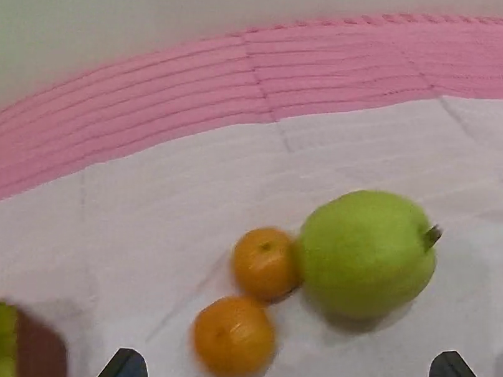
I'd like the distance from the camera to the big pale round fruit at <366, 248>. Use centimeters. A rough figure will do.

16

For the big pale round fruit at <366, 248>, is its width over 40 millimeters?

yes

